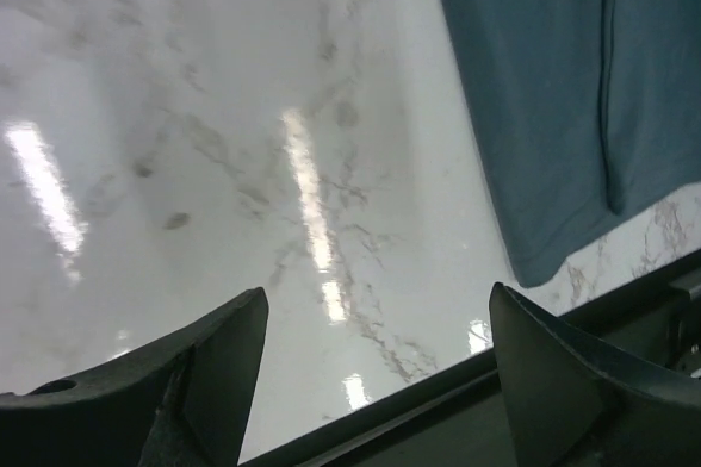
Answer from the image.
does the gripper need to shift right to line up with the slate blue-grey t-shirt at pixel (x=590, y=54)
A) No B) Yes
Answer: B
If we only count the gripper's forward direction, how far is the slate blue-grey t-shirt from the fingertips?
A) 40.9 cm B) 18.8 cm
Answer: B
